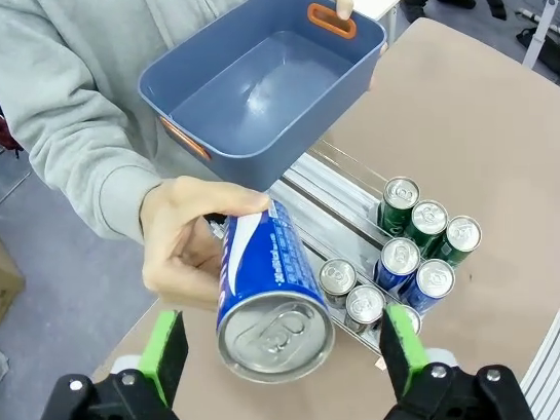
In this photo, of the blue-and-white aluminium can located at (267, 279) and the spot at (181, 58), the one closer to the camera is the blue-and-white aluminium can located at (267, 279).
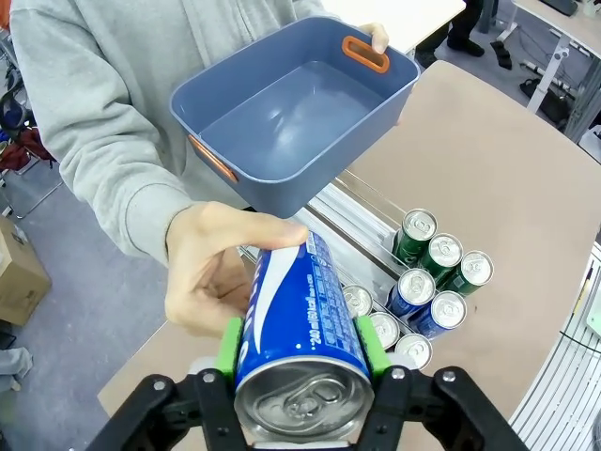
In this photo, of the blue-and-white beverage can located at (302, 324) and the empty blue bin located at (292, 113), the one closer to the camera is the blue-and-white beverage can.
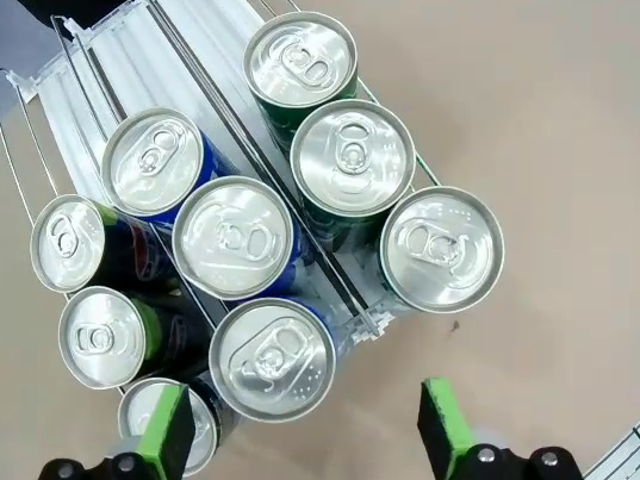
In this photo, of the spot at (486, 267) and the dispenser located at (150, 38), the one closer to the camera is the spot at (486, 267).
